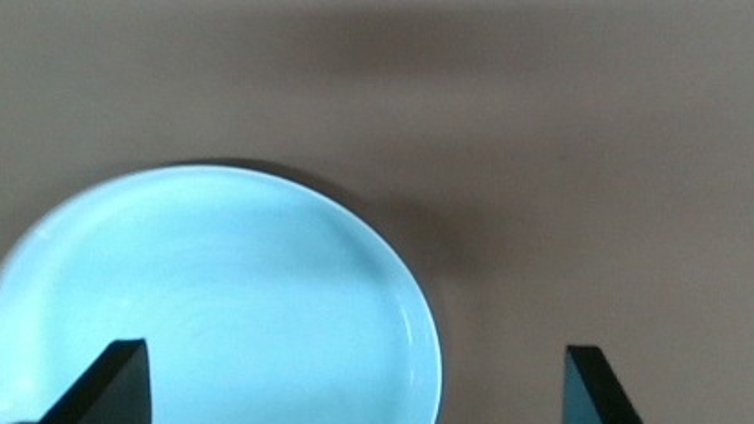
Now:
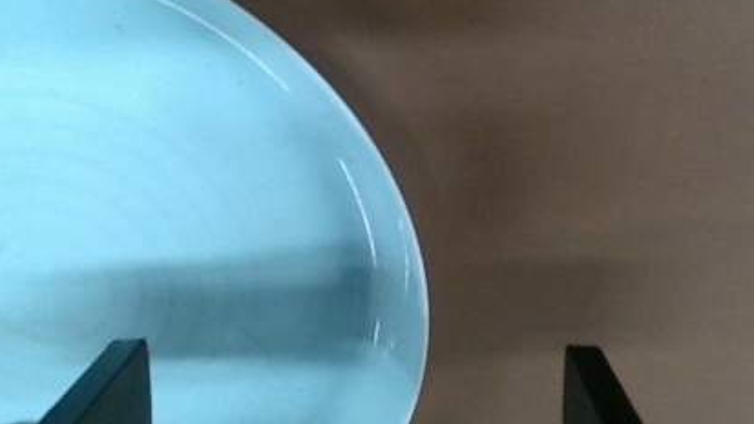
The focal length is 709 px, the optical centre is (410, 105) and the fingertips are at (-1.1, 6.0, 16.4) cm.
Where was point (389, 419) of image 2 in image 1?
[423, 423]
